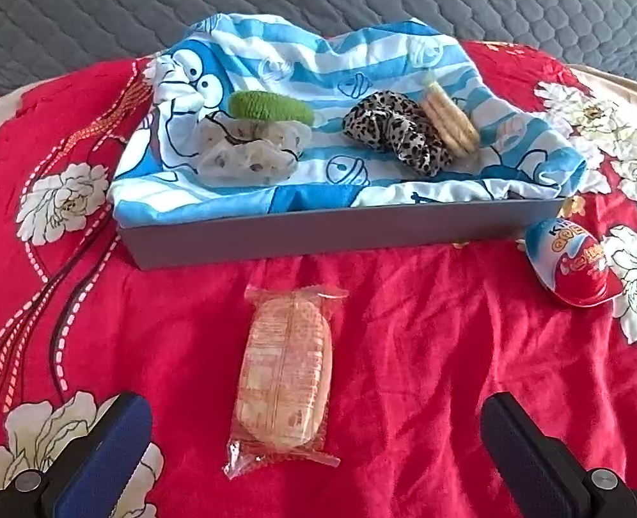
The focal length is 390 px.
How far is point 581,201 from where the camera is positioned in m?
0.269

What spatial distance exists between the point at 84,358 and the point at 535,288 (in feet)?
0.925

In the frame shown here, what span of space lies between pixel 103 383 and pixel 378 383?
153 mm

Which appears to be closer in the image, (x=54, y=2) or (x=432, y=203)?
(x=432, y=203)

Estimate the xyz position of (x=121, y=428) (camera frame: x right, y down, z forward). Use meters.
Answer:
(-0.051, 0.043, 0.085)

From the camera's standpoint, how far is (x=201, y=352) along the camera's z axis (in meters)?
0.206

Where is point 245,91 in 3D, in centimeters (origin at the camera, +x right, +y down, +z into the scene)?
(-5.1, -11.6, 25.4)

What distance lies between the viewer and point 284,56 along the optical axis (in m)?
0.352

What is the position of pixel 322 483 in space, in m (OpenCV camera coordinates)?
(0.002, 0.101, 0.159)

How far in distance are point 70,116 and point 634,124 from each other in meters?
0.663

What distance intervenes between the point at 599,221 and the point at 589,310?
0.088 m

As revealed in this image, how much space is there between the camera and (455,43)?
338 millimetres

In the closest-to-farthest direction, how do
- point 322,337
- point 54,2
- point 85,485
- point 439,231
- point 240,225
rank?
point 85,485 → point 322,337 → point 240,225 → point 439,231 → point 54,2

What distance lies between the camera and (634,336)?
196 millimetres

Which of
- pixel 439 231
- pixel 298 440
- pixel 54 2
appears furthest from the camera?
pixel 54 2

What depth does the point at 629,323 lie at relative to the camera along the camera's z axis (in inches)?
7.96

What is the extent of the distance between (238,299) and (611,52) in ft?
3.061

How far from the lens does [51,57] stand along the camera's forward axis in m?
0.477

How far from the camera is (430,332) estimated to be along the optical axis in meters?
0.210

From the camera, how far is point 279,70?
356 mm

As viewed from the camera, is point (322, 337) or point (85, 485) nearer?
point (85, 485)

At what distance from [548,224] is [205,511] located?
253mm
